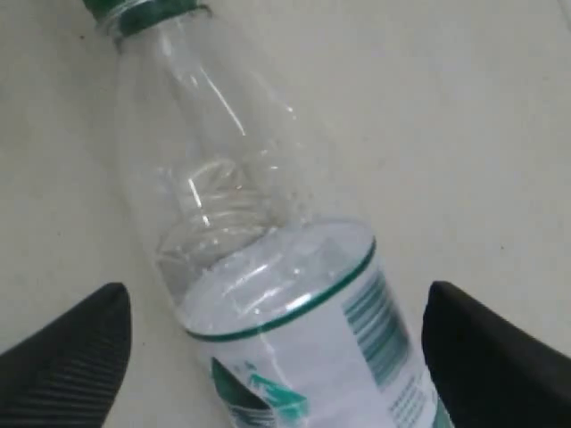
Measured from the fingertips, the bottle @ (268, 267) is 0.6 in away.
